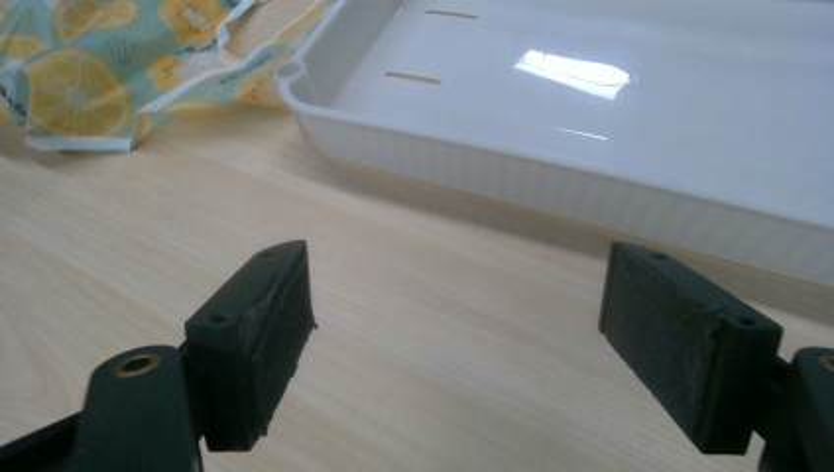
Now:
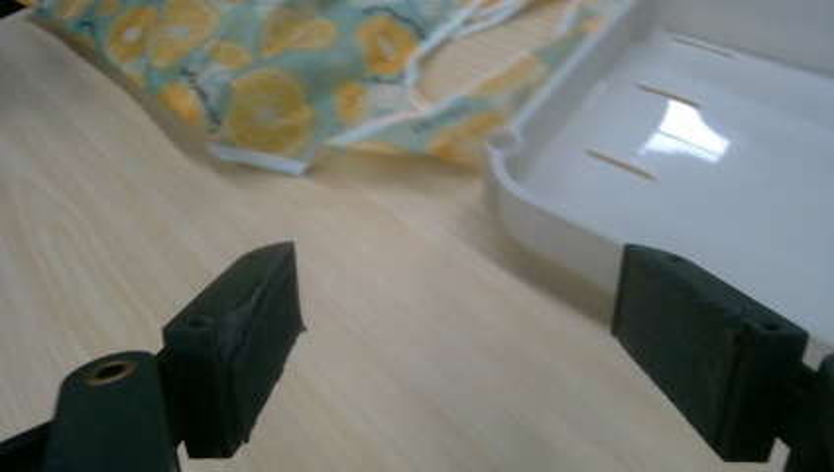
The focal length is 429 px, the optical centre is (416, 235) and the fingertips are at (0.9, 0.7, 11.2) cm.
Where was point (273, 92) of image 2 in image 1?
[75, 73]
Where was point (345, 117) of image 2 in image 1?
[163, 88]
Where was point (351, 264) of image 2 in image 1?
[187, 214]
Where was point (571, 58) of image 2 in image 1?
out of view
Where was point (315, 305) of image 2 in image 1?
[161, 257]
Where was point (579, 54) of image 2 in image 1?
out of view
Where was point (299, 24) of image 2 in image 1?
[98, 8]
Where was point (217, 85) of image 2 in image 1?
[11, 76]
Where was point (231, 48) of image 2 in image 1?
[24, 40]
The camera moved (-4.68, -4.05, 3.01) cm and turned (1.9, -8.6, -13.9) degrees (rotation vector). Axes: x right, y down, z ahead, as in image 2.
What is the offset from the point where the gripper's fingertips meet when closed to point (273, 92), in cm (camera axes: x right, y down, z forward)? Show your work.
Match in image 1: (75, 73)
Lens distortion: small
Without the rotation = (75, 73) rotated by (-1.9, 8.6, 13.9) degrees = (213, 41)
Parallax in x = 213 - 273 = -60 px
Pixels from centre = 213 - 416 = -203 px
Depth = (focal length × move right - pixels from centre × move ahead) / parallax = (429 × (-4.68) - (-203) × 3.01) / (-60) = (-2007.72 - (-611.03)) / (-60) = -1396.69 / (-60) = 23.3 cm
Right of the camera = (x - centre x) × depth / focal length = (273 - 416) × 23.3 / 429 = -7.8 cm
Down from the camera = (y - centre y) × depth / focal length = (92 - 235) × 23.3 / 429 = -7.8 cm
From the fingertips = (right, down, depth) - fingertips = (-7.8, -7.8, 23.3) - (0.9, 0.7, 11.2) = (-8.7, -8.5, 12.1) cm
Between the fingers? no
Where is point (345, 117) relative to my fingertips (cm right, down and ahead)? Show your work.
Match in image 1: (163, 88)
Lens distortion: small
Without the rotation = (163, 88) rotated by (-1.9, 8.6, 13.9) degrees = (282, 68)
Parallax in x = 282 - 345 = -63 px
Pixels from centre = 282 - 416 = -134 px
Depth = (focal length × move right - pixels from centre × move ahead) / parallax = (429 × (-4.68) - (-134) × 3.01) / (-63) = (-2007.72 - (-403.34)) / (-63) = -1604.38 / (-63) = 25.5 cm
Right of the camera = (x - centre x) × depth / focal length = (345 - 416) × 25.5 / 429 = -4.2 cm
Down from the camera = (y - centre y) × depth / focal length = (117 - 235) × 25.5 / 429 = -7.0 cm
From the fingertips = (right, down, depth) - fingertips = (-4.2, -7.0, 25.5) - (0.9, 0.7, 11.2) = (-5.1, -7.7, 14.3) cm
Between the fingers? no
